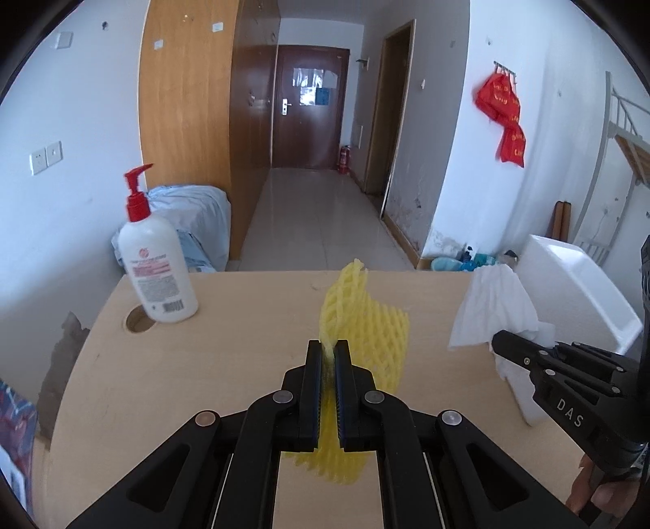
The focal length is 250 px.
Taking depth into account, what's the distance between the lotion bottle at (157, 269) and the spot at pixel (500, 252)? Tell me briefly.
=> Roughly 221.5 centimeters.
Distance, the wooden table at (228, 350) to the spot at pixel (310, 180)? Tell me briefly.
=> 317.0 centimeters
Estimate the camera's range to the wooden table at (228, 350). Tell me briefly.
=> Depth: 26.1 centimeters.
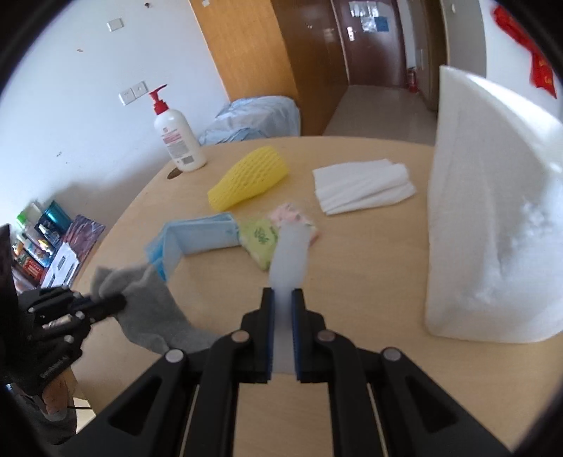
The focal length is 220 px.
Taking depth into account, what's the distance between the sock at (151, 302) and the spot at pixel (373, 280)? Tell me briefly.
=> Roughly 20.1 centimeters.
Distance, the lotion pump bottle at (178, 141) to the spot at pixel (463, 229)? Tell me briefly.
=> 43.7 centimeters
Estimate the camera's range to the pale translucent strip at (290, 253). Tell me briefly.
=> Depth: 13.8 centimeters.
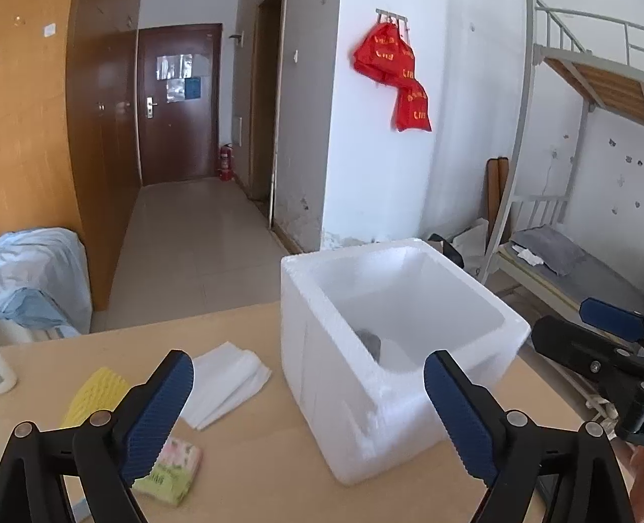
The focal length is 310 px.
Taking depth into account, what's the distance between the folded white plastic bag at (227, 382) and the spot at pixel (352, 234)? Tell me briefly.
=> Roughly 150.6 centimeters.
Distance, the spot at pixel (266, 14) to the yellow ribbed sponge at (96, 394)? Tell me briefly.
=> 285.7 centimeters
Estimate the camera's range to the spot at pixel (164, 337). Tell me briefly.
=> Depth: 38.8 centimeters.
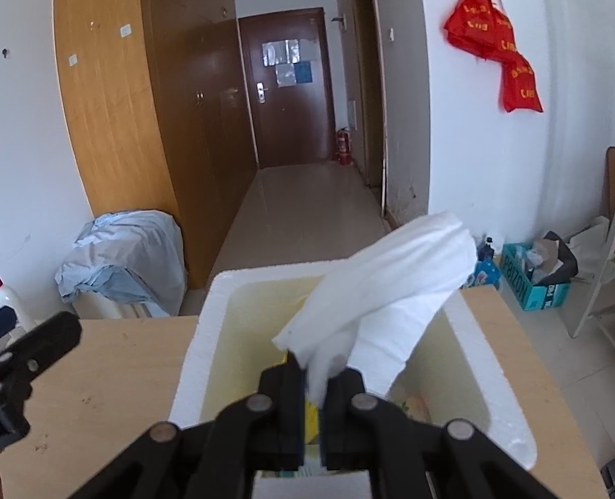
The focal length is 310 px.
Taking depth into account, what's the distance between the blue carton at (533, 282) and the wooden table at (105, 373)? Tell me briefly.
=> Roughly 169.2 centimeters.
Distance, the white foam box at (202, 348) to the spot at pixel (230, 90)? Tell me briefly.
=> 303.6 centimeters
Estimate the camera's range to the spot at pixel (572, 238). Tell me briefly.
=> Depth: 127.3 centimeters.
